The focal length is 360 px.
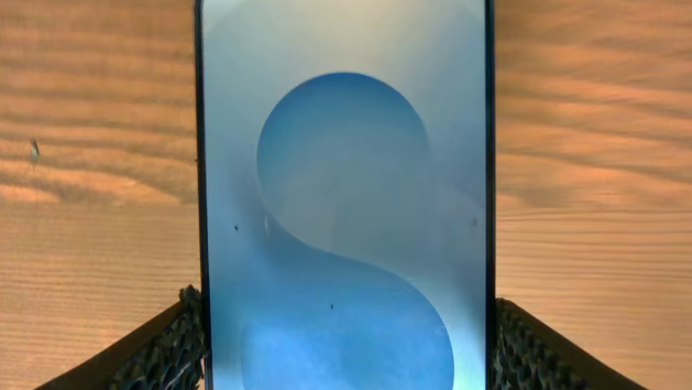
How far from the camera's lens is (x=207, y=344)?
8.8 centimetres

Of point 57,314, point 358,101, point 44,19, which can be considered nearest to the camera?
point 358,101

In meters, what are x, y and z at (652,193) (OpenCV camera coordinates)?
(0.139, -0.001, 0.159)

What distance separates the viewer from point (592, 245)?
0.550 ft

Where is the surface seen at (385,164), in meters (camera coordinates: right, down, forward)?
(0.009, -0.007, 0.082)

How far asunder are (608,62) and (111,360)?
0.191 metres

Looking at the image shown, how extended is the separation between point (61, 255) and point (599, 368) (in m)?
0.228

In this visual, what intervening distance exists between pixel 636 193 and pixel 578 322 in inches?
2.76

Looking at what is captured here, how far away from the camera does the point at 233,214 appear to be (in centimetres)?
8.4

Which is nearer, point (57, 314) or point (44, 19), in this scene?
point (44, 19)

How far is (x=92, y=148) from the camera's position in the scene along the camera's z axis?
0.550ft

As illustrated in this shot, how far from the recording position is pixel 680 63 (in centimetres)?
14.4

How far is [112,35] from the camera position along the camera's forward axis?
15.3 cm

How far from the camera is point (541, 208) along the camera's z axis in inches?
6.45

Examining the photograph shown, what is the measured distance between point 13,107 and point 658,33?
0.280m

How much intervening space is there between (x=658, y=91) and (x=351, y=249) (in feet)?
0.507

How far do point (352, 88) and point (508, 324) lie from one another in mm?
65

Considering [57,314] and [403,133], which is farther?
[57,314]

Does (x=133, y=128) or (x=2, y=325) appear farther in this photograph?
(x=2, y=325)

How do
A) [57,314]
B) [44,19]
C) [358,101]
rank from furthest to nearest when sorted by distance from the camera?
[57,314]
[44,19]
[358,101]

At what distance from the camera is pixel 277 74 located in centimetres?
8.0

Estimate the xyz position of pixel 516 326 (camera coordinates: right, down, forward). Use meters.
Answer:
(0.038, 0.030, 0.079)

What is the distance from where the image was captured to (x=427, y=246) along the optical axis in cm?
8.4
